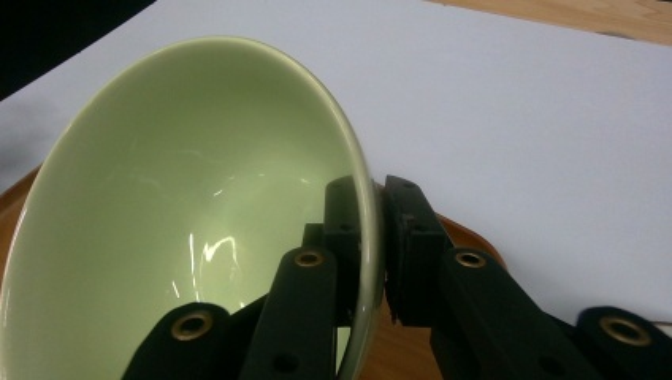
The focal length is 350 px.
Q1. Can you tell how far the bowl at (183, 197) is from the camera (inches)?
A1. 6.8 in

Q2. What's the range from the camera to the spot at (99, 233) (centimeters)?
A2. 15.8 cm

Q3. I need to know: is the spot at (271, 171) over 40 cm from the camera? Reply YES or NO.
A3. NO

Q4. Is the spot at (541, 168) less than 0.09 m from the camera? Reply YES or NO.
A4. NO

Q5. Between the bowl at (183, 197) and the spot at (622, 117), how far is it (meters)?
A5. 0.290 m

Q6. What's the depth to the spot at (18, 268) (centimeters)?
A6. 12.8 cm

